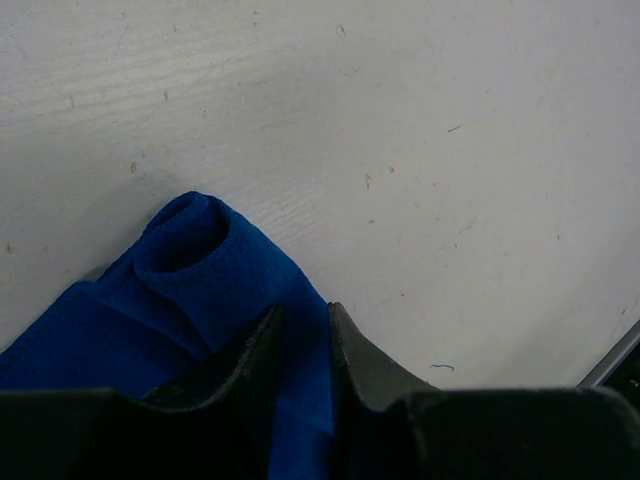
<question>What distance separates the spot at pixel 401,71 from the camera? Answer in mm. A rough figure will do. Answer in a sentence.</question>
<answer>The camera's distance to the spot at pixel 401,71 comes out to 184 mm.</answer>
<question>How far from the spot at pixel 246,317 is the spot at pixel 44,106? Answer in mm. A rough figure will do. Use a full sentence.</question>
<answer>distance from the spot at pixel 44,106 to the spot at pixel 246,317 is roughly 91 mm</answer>
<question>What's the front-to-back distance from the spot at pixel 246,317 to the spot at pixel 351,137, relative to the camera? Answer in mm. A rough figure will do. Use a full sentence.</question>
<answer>Behind the spot at pixel 246,317, at a greater camera distance, sits the spot at pixel 351,137, by 40 mm.</answer>
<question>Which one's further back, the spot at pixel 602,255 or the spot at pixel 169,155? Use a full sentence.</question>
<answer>Of the two, the spot at pixel 602,255 and the spot at pixel 169,155, the farther is the spot at pixel 602,255.</answer>
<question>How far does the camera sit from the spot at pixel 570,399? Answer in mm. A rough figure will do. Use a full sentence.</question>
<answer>The spot at pixel 570,399 lies at roughly 33 mm from the camera.</answer>
